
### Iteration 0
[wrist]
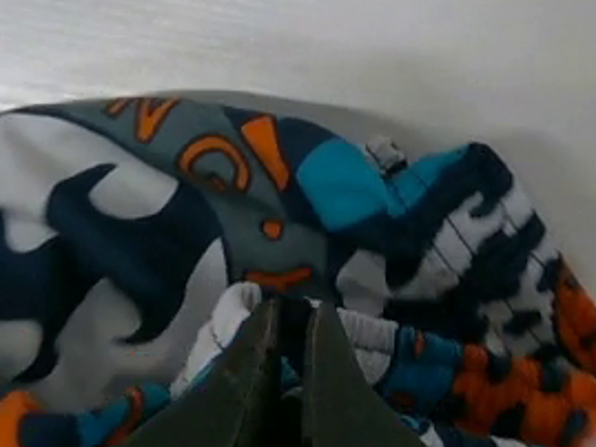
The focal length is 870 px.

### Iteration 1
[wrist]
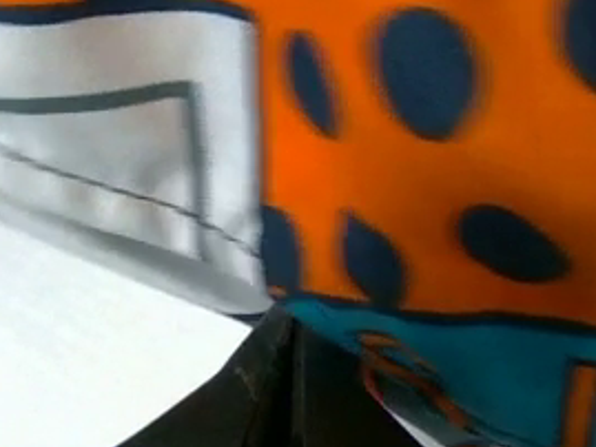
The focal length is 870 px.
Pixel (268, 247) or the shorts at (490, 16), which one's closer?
shorts at (490, 16)
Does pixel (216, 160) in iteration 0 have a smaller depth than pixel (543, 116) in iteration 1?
No
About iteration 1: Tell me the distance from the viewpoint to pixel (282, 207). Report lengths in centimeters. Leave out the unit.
11.0
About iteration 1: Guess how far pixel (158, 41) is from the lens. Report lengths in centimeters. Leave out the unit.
10.6
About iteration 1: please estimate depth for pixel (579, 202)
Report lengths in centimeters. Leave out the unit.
8.7
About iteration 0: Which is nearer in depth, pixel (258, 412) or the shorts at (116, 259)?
pixel (258, 412)
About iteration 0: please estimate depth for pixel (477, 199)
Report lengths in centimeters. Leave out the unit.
22.0
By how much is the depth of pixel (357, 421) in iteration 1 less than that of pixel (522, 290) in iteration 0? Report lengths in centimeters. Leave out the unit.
13.2
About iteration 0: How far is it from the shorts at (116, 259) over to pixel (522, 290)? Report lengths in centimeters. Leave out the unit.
10.3
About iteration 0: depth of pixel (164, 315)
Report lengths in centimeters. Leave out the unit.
21.5
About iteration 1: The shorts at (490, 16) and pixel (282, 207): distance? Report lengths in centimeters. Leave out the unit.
3.9
